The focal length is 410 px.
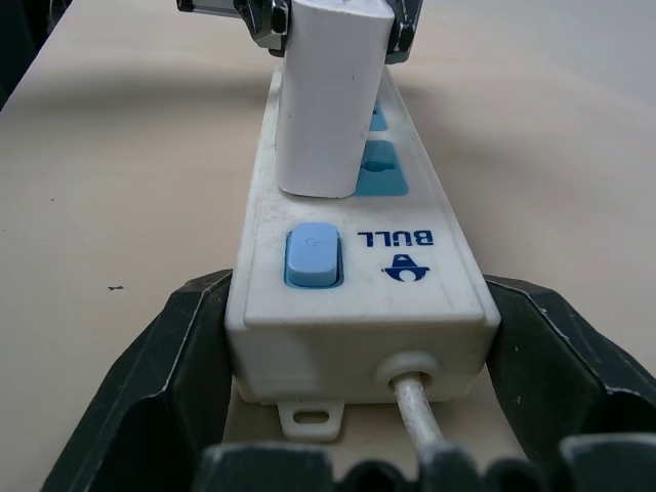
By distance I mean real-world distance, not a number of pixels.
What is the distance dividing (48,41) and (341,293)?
295 millimetres

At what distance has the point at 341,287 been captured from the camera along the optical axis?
0.266 ft

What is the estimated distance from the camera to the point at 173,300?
7.7 cm

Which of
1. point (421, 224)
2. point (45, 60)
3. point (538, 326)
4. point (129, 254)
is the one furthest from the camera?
point (45, 60)

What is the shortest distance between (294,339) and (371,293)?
0.057ft

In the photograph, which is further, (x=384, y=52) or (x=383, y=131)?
(x=383, y=131)

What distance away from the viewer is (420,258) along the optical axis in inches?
3.45

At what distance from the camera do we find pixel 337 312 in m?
0.076

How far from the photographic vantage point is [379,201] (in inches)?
4.04

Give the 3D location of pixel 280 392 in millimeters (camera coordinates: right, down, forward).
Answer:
(-9, 32, 88)

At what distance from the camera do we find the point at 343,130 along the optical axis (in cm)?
9.2

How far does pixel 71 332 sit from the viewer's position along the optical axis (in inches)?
4.11

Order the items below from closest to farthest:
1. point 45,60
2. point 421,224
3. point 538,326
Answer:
1. point 538,326
2. point 421,224
3. point 45,60

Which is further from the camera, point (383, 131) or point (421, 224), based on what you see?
point (383, 131)

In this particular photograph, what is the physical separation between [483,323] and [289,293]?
0.037 meters

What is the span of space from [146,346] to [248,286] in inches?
0.89

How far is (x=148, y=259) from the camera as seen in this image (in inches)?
5.03

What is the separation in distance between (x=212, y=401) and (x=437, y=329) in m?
0.044

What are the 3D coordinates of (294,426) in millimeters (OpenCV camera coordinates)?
(-6, 41, 91)

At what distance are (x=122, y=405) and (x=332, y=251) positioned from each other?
0.150 feet

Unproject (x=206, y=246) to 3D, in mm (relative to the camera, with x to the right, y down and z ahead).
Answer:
(-39, 0, 135)

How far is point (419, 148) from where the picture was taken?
12.5 centimetres

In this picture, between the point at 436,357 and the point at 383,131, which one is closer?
the point at 436,357
